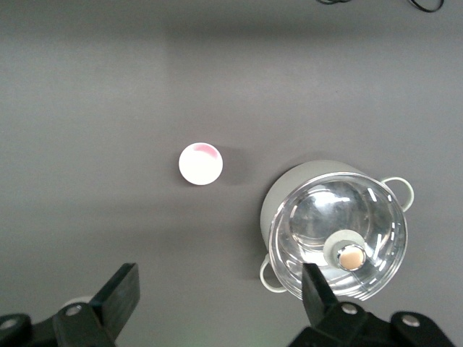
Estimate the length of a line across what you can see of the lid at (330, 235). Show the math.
True span ~ 24.0 cm
Edge pixels: (270, 234), (407, 237)
Span in the image = sqrt((407 - 270)**2 + (237 - 234)**2) = 137 px
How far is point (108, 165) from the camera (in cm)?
58.3
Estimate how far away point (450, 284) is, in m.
0.65
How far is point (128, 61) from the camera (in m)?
0.54
